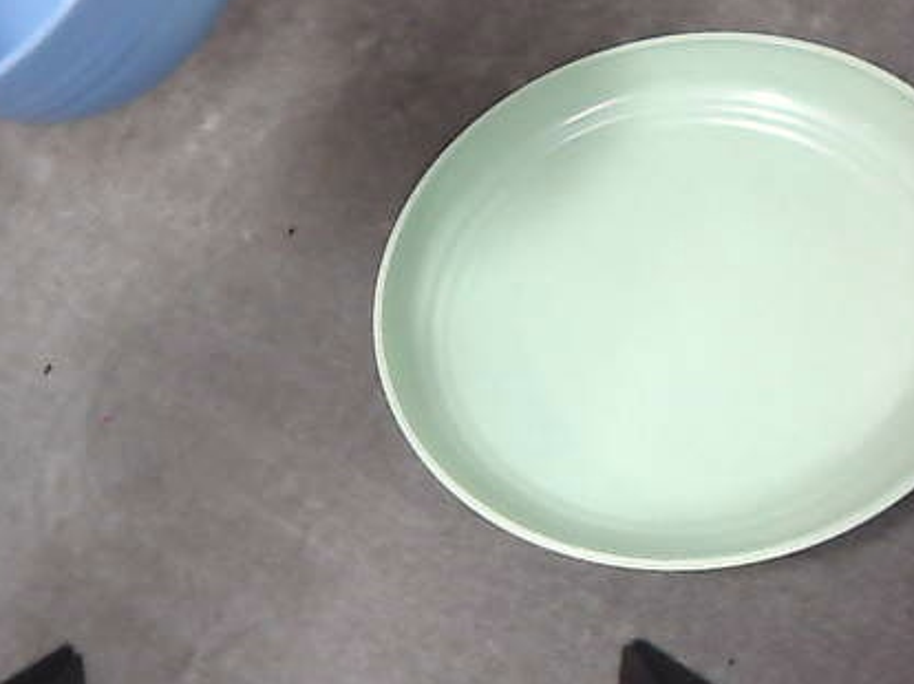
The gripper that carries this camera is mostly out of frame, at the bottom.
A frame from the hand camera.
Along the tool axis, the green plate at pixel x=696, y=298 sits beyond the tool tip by 23.4 cm.
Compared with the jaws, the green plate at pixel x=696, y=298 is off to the right.
